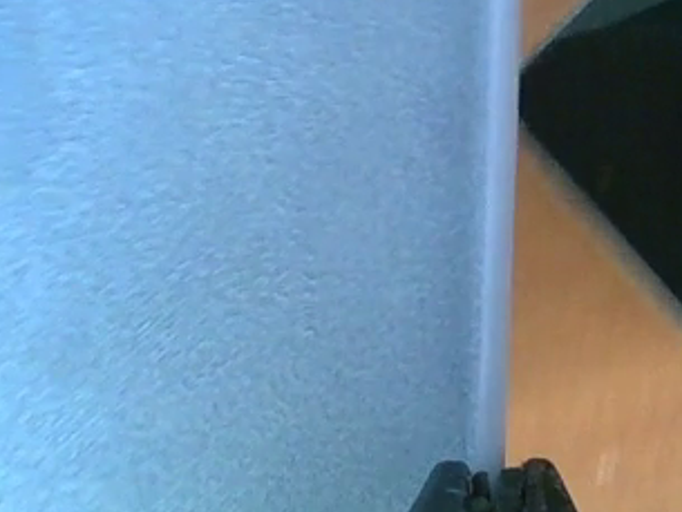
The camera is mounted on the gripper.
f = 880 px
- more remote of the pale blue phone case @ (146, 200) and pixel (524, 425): Pixel (524, 425)
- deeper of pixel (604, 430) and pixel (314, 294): Pixel (604, 430)
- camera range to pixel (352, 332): 120mm
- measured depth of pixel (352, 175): 119mm
